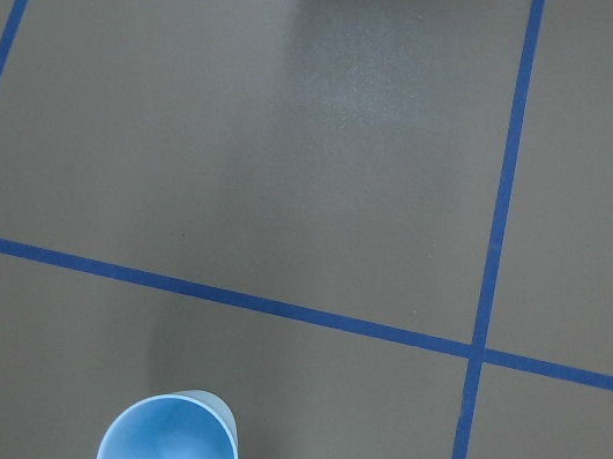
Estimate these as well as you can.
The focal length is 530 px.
**Question:** How far away does the spot at column 58, row 247 sit from the point where this was shot?
**Answer:** The depth is 0.390 m.

**Question:** Kindly provide the distance between the spot at column 224, row 58 and the spot at column 428, row 299.
**Answer:** Approximately 0.241 m.

**Question:** Quick one: depth of the spot at column 305, row 81?
**Answer:** 0.410 m or so.

**Question:** Estimate how far the spot at column 58, row 247 lies from the spot at column 152, row 378 in the physical scene.
**Answer:** ~0.118 m

**Question:** The spot at column 305, row 81 from the spot at column 29, row 35, distance?
**Answer:** It's about 0.218 m.

